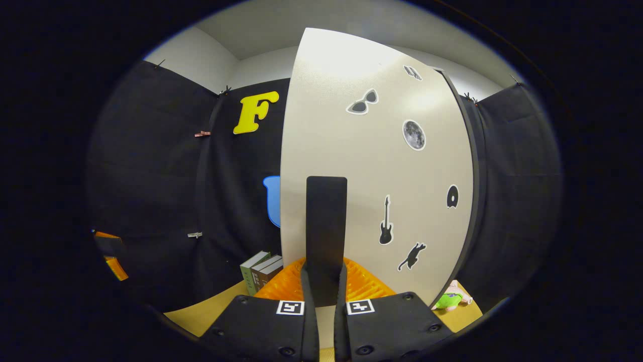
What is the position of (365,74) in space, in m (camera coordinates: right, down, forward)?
(0.053, -0.156, 0.152)

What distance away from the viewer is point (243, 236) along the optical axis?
0.84 meters

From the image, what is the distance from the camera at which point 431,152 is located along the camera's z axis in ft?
0.53

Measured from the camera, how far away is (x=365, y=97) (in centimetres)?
15.2

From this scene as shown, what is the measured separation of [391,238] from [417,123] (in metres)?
0.15

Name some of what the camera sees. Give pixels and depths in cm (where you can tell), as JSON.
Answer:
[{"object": "door handle", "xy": [326, 226], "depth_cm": 11.5}, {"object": "small toy", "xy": [449, 299]}]

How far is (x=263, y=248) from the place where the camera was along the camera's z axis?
83.6 cm

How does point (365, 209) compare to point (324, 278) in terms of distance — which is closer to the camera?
point (324, 278)

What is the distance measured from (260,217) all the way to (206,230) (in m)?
0.43

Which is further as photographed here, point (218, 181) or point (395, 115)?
point (218, 181)

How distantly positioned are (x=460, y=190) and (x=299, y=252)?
22.3 cm

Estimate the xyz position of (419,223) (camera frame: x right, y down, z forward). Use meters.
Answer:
(0.113, 0.051, 0.159)

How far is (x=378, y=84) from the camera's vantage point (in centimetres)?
15.3

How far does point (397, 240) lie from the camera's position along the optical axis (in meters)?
0.16

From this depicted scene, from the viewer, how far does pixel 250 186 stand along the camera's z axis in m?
0.82

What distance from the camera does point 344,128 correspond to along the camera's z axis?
151 millimetres

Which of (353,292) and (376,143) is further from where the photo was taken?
(376,143)

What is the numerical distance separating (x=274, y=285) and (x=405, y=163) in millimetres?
177
